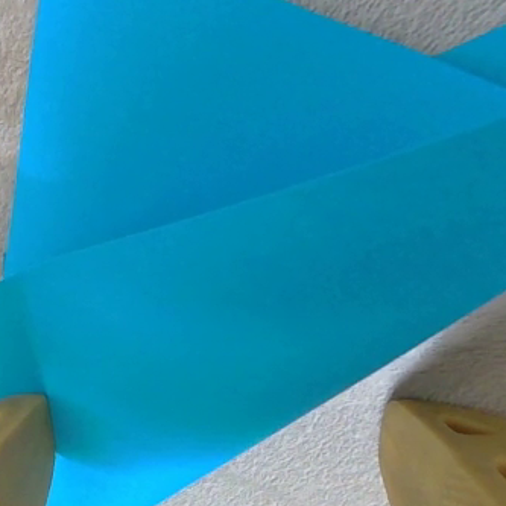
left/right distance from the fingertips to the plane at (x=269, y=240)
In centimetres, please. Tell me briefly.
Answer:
0.6 cm to the right, approximately.
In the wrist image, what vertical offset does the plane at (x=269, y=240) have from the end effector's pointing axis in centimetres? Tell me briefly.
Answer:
Target offset 3.5 cm up.
